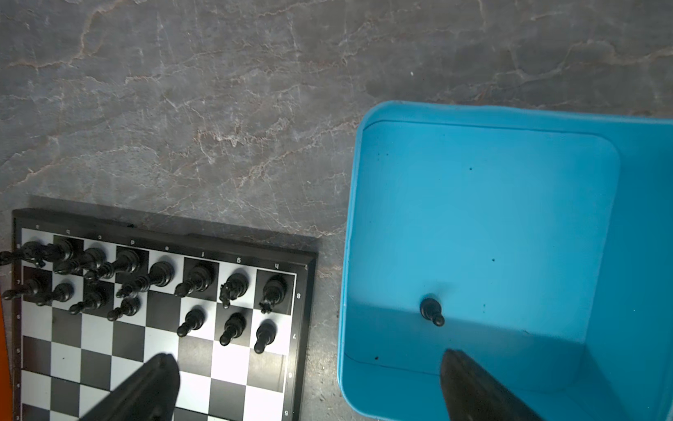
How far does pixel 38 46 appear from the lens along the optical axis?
0.222 meters

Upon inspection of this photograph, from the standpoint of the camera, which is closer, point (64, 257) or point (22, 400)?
point (64, 257)

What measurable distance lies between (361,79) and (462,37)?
0.254 ft

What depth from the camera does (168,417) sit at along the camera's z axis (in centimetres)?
8.4

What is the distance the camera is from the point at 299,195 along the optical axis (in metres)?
0.227

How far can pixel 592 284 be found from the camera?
0.223 metres

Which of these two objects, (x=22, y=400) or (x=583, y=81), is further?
(x=22, y=400)

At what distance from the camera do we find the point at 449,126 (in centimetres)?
21.5

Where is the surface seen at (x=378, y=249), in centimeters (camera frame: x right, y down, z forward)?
(3.2, 2.9, 22.5)

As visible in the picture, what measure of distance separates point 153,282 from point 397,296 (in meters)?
0.193

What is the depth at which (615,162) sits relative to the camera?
0.700 ft

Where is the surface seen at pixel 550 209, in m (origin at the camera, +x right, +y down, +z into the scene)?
(0.155, -0.001, 0.219)

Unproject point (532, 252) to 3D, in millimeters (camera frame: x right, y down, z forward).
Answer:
(144, 29, 222)

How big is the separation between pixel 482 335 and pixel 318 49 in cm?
24.6

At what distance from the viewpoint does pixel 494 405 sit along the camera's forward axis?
0.073 metres

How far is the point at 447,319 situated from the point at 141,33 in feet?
1.105

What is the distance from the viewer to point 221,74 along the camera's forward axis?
0.722ft

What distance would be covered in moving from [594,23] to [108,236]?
400 millimetres

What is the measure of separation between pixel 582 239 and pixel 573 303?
46mm

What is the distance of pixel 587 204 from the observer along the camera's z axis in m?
0.217
